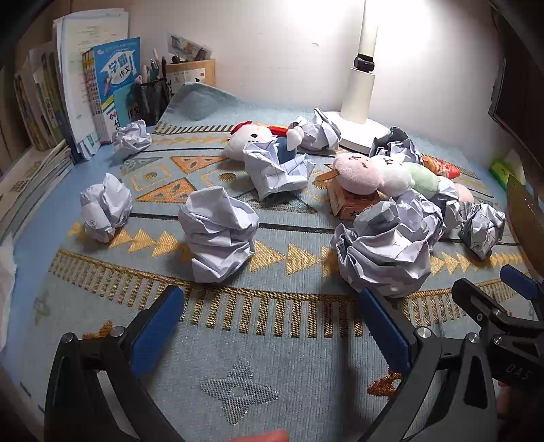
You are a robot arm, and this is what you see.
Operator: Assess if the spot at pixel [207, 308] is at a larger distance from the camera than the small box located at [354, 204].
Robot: no
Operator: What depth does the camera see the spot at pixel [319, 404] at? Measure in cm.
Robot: approximately 8.4 centimeters
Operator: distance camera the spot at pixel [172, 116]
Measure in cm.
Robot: approximately 30.4 centimeters
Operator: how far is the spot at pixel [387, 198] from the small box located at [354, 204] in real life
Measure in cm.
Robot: approximately 3.9 centimeters
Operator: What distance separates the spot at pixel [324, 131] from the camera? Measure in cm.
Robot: approximately 22.7 centimeters
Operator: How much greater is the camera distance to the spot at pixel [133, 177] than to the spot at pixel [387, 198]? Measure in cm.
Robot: approximately 4.4 centimeters
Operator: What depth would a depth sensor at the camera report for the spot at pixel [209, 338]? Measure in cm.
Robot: approximately 11.0 centimeters
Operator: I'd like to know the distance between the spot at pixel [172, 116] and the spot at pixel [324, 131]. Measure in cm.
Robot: approximately 26.3 centimeters
